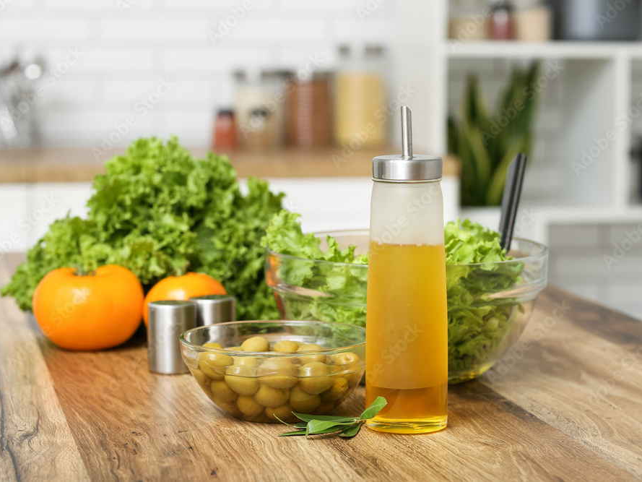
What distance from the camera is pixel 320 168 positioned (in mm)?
2324

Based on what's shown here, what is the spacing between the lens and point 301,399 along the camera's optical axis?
693mm

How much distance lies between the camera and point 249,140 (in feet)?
8.94

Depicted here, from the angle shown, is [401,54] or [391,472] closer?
[391,472]

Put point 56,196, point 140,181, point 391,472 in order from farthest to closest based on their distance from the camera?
point 56,196, point 140,181, point 391,472

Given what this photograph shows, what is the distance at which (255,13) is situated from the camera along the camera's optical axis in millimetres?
2895

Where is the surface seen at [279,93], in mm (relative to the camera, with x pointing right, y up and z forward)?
(-154, 552, 2780)

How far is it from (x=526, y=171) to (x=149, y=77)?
154 centimetres

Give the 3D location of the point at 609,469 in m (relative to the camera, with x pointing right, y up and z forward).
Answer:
(0.23, -0.19, 0.60)

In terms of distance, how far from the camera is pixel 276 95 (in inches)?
109

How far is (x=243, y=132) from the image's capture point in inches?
109

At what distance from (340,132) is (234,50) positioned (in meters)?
0.55

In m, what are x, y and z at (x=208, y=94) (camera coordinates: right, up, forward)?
(-0.44, 0.57, 2.91)

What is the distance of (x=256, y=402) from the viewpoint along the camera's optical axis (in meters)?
0.70

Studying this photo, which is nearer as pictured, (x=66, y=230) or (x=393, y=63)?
(x=66, y=230)

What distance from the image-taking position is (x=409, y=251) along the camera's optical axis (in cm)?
65

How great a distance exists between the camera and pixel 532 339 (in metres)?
1.03

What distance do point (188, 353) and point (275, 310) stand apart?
361mm

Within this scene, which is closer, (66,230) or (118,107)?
(66,230)

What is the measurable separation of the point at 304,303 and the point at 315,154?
173 centimetres

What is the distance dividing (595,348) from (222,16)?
2273 millimetres

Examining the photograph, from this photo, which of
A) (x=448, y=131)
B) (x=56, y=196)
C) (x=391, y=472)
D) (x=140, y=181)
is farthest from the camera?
(x=448, y=131)

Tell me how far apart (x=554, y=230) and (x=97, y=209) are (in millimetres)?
2366
